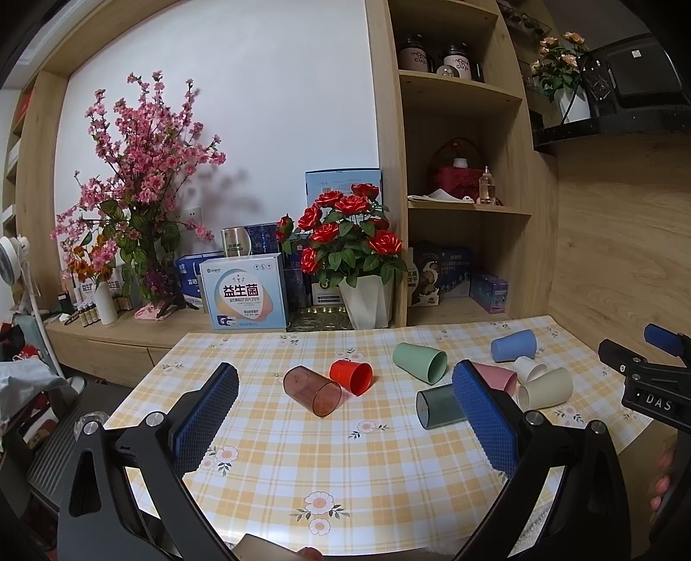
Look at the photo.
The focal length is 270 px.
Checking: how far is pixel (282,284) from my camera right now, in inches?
The camera is 32.3 in from pixel (282,284).
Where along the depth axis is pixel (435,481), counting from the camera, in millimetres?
Roughly 284 mm from the viewpoint.
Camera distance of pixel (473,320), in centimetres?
Around 81.8 cm.
